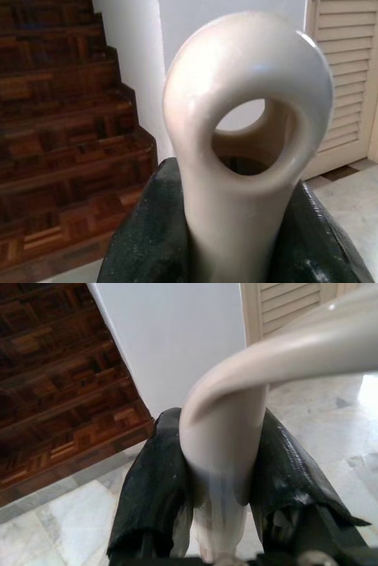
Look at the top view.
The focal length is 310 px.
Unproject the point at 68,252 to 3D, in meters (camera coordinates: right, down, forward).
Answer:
(-0.357, 0.330, 0.890)

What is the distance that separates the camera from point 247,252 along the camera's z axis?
0.062m

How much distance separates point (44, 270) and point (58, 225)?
5.72 inches

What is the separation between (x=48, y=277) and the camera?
2.918 ft

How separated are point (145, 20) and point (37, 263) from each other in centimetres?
76.8

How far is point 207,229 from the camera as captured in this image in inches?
2.37

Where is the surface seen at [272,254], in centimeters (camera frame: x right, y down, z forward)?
(1.9, 2.6, 6.6)

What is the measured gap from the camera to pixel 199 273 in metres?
0.069

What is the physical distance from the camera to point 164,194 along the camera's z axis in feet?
0.206

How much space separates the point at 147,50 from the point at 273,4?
414mm

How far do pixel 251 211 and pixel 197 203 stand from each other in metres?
0.010

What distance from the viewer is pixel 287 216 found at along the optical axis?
6.6cm

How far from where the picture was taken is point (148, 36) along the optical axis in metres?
0.895

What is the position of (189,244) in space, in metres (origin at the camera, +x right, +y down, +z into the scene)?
(0.000, 0.022, 0.063)

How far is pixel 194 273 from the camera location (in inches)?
2.74

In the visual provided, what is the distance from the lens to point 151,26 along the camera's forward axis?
853mm
